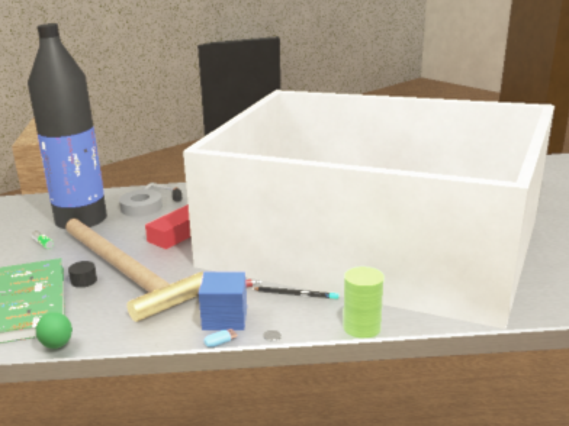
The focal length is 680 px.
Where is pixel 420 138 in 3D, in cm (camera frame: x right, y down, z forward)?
(19.7, -10.8, 105.2)

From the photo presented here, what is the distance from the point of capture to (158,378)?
1.857m

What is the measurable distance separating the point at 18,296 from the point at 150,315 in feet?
0.598

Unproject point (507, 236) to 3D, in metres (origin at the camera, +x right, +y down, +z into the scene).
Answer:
(0.231, 0.027, 0.755)

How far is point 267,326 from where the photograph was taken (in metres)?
0.804

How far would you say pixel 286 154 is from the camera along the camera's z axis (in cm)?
114.5

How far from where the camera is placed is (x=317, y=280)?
0.869 metres

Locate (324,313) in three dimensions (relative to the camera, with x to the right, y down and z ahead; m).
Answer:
(0.047, 0.122, 0.829)

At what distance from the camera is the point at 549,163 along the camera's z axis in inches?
49.44

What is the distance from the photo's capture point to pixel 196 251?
0.926 meters

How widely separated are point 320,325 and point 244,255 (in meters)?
0.151

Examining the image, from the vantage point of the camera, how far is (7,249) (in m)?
0.999

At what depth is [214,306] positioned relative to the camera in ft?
2.570

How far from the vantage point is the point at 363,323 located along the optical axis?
774mm
